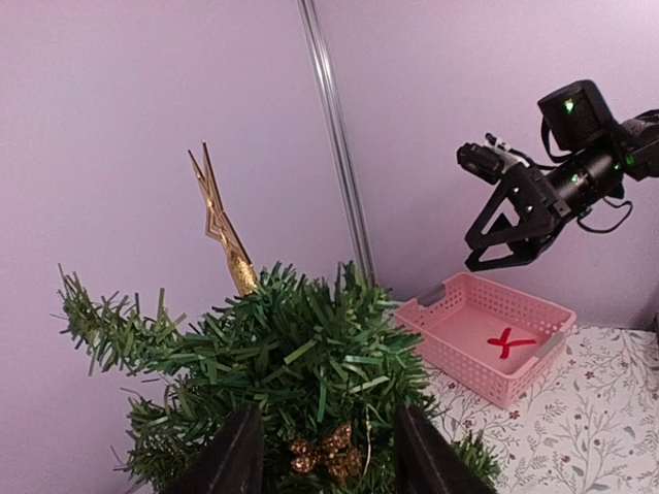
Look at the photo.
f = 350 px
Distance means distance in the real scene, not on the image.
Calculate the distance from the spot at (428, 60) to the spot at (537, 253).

484 mm

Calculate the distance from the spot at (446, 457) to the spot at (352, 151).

817 mm

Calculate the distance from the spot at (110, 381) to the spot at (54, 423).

120 mm

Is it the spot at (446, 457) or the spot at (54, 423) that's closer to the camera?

The spot at (446, 457)

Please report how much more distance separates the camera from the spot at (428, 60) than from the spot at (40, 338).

264 mm

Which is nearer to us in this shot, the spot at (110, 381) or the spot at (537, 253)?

The spot at (537, 253)

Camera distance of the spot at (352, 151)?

832 mm

